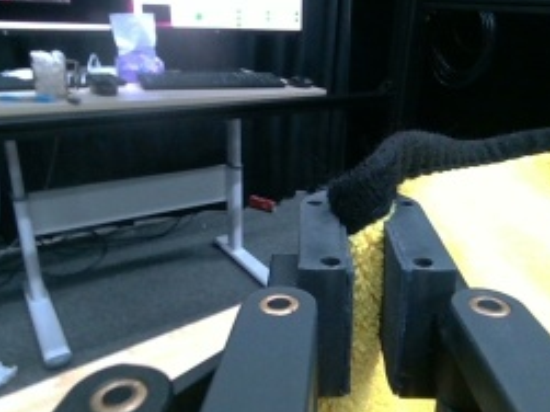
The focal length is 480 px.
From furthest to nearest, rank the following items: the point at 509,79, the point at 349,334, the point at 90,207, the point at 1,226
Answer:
the point at 1,226 > the point at 90,207 > the point at 509,79 > the point at 349,334

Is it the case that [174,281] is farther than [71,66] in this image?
Yes

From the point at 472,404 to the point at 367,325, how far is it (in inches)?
1.16

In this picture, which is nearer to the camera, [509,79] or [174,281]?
[509,79]

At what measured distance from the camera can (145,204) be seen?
1763 mm

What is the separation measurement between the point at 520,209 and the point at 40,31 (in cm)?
157.9

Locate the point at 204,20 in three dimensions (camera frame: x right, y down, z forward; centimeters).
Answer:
(-23.4, -62.9, 163.2)

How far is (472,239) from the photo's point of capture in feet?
0.484

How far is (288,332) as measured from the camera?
0.066 metres

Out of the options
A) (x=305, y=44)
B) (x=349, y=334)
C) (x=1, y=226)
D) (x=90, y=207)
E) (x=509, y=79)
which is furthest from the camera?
(x=305, y=44)

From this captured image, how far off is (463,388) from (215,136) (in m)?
2.197

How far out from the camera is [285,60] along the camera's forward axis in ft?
7.336

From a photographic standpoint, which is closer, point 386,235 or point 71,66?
point 386,235

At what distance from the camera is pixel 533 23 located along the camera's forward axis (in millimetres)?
1218

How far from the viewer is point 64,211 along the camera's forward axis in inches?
63.57

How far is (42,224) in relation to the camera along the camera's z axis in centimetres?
159.4

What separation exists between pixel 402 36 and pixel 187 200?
3.197 ft

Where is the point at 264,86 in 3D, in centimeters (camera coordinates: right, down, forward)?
(-3.1, -37.3, 149.4)

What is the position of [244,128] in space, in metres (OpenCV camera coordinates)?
(-0.140, -0.369, 2.278)

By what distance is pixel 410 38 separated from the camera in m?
1.383

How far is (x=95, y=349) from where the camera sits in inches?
57.00

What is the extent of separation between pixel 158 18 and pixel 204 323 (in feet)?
4.263

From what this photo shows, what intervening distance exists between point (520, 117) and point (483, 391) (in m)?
1.418
